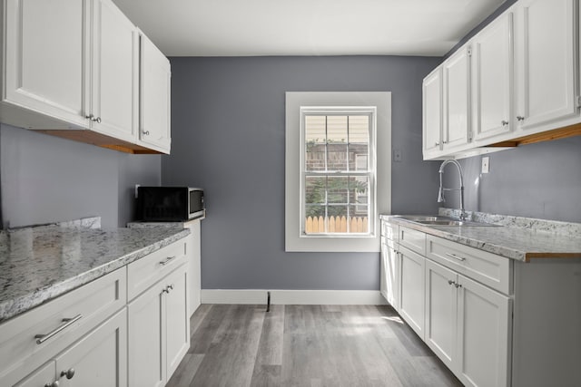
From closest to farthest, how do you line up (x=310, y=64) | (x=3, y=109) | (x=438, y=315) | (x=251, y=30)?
(x=3, y=109) → (x=438, y=315) → (x=251, y=30) → (x=310, y=64)

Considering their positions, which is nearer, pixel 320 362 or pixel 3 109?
pixel 3 109

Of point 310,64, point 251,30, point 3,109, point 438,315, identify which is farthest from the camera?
point 310,64

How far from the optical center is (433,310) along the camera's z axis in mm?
2207

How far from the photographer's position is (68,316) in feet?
3.12

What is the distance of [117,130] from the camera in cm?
190

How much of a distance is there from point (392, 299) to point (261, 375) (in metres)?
1.48

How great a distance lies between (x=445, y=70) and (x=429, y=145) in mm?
642

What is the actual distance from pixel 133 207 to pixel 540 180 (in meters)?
3.03

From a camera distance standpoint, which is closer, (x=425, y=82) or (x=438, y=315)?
(x=438, y=315)

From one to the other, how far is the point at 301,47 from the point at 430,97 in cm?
131

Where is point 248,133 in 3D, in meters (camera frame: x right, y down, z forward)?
(-0.44, -0.62, 3.43)

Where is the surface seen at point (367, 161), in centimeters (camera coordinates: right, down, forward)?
(82, -34, 352)

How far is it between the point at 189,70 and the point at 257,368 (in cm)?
288

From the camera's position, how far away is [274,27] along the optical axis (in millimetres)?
2854

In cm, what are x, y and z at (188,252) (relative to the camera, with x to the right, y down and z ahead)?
(-64, 37, 209)

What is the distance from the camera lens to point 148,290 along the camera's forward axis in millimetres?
1499

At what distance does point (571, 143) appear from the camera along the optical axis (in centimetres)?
189

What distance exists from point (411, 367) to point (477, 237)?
3.35ft

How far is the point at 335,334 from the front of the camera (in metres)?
2.69

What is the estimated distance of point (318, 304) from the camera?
3406mm

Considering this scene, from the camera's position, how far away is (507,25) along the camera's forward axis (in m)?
1.90
